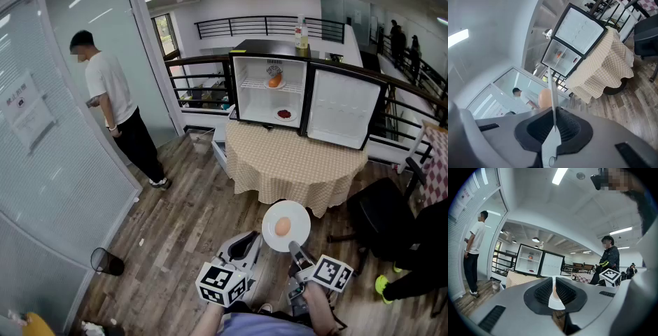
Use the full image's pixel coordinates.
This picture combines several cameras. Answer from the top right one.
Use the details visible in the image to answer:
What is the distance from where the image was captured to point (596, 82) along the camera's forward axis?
0.48 metres

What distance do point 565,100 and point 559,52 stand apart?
177.5cm

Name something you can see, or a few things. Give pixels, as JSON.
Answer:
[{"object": "plate", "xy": [552, 93]}]

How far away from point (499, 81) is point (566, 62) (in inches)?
81.09

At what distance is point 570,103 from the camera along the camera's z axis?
2.03 meters

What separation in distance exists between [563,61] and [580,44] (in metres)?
0.48

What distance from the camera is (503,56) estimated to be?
6.757ft

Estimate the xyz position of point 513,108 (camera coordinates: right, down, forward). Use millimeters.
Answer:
(-975, 625, 1386)

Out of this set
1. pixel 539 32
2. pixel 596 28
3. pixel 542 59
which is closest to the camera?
pixel 596 28

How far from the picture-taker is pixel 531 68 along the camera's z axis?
15.022 ft

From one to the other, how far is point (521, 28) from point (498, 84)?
1778 mm

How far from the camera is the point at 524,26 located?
120.4 centimetres

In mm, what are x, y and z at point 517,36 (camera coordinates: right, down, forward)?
(-1100, -1410, 1471)

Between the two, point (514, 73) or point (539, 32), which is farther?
point (539, 32)

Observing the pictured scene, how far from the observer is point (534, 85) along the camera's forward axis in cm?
208.0

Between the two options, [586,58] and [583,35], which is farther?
[586,58]

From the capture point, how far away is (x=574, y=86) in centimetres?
64.8

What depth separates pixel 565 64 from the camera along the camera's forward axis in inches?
40.65
